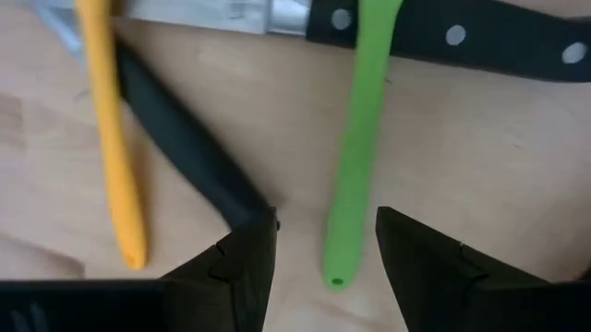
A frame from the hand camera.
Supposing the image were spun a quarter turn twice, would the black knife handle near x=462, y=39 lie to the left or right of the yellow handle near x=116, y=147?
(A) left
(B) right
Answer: (A) left
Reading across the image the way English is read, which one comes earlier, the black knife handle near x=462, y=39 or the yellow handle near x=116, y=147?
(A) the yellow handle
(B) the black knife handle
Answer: (A) the yellow handle
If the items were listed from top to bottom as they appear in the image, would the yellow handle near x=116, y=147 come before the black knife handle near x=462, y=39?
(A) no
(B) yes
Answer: (A) no
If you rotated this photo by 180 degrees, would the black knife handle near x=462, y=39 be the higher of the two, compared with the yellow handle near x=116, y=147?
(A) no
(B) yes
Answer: (A) no
